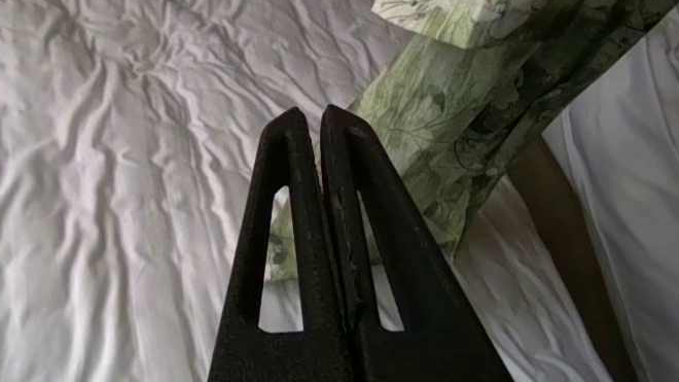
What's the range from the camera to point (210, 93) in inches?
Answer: 36
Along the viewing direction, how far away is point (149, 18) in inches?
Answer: 37
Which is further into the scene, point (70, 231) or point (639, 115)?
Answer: point (639, 115)
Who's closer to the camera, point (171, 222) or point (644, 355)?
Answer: point (171, 222)
